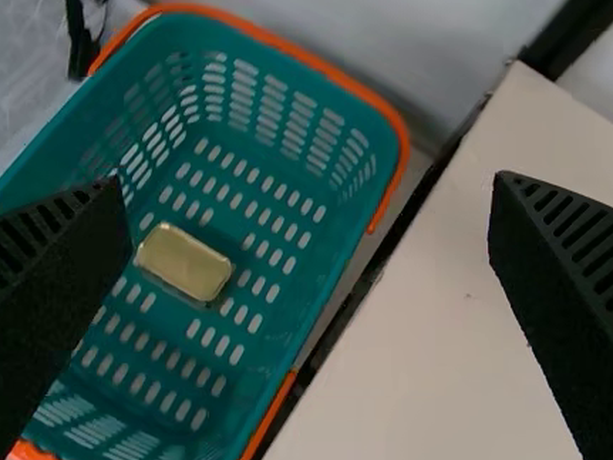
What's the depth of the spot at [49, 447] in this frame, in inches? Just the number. 15.4
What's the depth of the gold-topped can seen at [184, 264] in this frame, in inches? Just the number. 22.6
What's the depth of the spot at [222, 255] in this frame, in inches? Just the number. 24.3
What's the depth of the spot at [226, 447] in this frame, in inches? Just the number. 16.6
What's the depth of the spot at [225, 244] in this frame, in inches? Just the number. 24.6
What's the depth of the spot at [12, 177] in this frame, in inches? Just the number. 17.2
